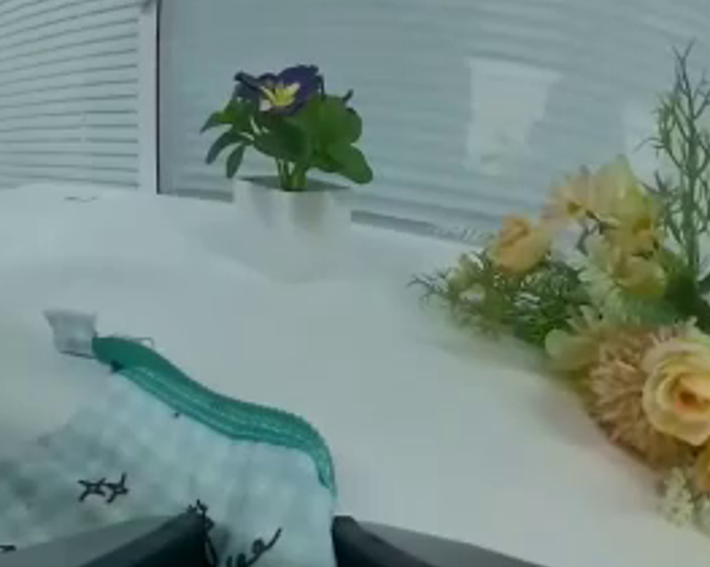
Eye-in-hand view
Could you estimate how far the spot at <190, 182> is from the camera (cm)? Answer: 55 cm
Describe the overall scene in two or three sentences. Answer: A white surface holds a potted plant with a dark purple flower, with pale slatted blinds behind it. On the right is an arrangement of yellow and peach flowers with greenery. At the lower left, a light patterned fabric item with a green edge sits by the dark tips of a gripper.
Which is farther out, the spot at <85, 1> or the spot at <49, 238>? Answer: The spot at <85, 1>
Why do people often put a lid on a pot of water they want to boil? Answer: To trap heat so it boils faster.
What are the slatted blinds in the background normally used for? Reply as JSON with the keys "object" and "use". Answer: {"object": "blinds", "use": "covering a window to control light and give privacy"}
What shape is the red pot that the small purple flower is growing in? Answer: The pot is white, not red, and looks squarish.
